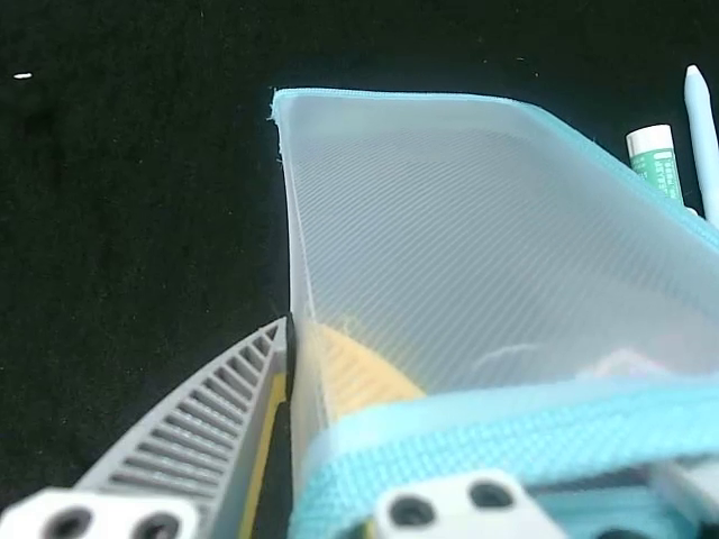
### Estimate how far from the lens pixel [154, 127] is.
24.6 cm

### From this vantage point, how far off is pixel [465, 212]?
23.6 cm

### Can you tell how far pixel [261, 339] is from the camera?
13.2 cm

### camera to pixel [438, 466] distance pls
8.7 cm

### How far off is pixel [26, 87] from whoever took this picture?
24.3 cm

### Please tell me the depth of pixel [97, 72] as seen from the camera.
24.6 cm

